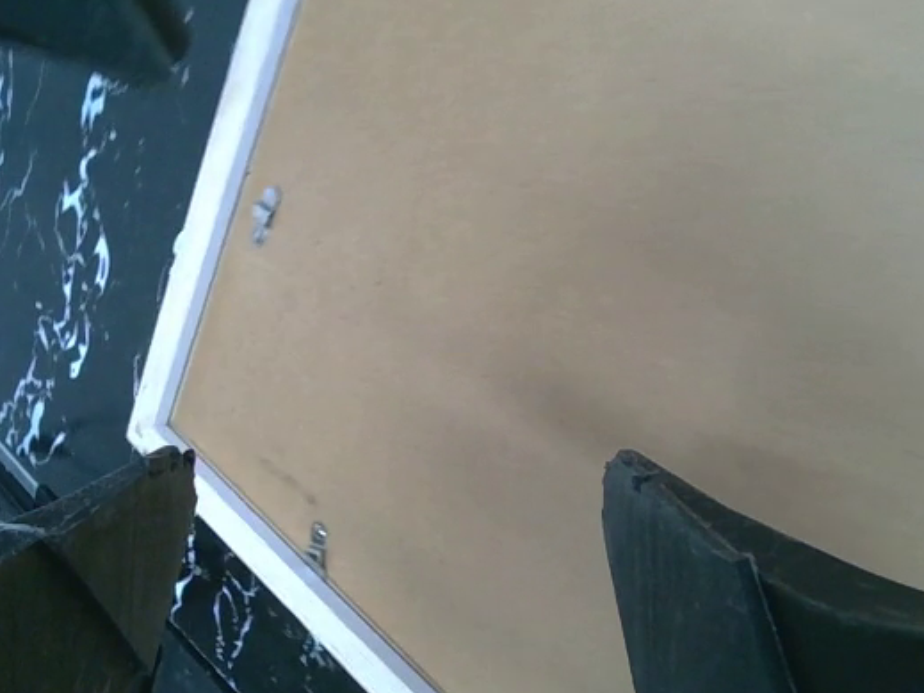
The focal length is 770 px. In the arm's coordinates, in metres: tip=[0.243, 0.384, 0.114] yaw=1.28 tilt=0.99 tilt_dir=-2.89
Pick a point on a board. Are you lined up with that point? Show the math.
Board: pixel (732, 198)
Spot straight below the gripper: (590, 419)
Offset right in the image ≈ 0.038 m
Offset up in the image ≈ 0.058 m
Image right, in the arm's axes = (cos(yaw), sin(yaw)) = (cos(1.28), sin(1.28)) = (0.287, 0.958)
Image up, in the arm's axes = (-sin(yaw), cos(yaw)) = (-0.958, 0.287)
Move = offset right * image right + offset up * image up = 0.038 * (0.287, 0.958) + 0.058 * (-0.958, 0.287) = (-0.045, 0.053) m
Target = tip + move = (0.243, 0.384) + (-0.045, 0.053) = (0.198, 0.437) m
Distance to move = sqrt((-0.045)^2 + 0.053^2) = 0.070 m
Lined up (within 0.02 m)? 0.070 >= 0.02, so no
